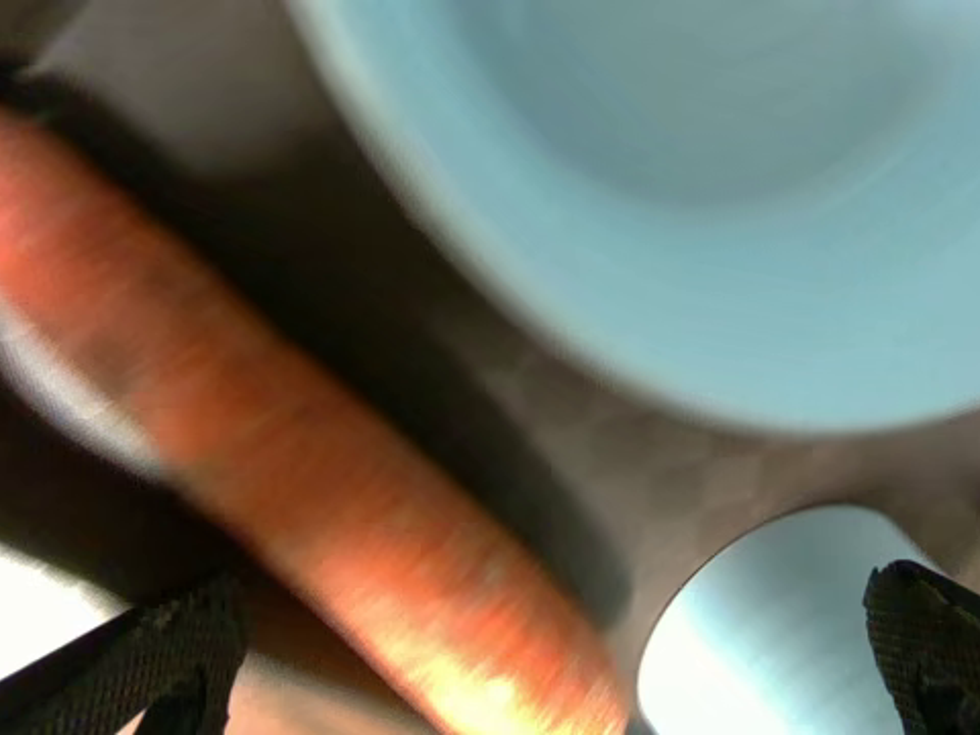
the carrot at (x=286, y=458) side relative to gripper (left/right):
left
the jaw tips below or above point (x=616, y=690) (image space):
above
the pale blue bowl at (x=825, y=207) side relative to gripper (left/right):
right
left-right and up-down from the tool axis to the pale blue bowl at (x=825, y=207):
right: 4.6 centimeters / up: 4.8 centimeters
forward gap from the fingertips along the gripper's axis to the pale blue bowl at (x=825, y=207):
4.0 centimeters
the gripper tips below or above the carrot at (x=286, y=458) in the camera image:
below
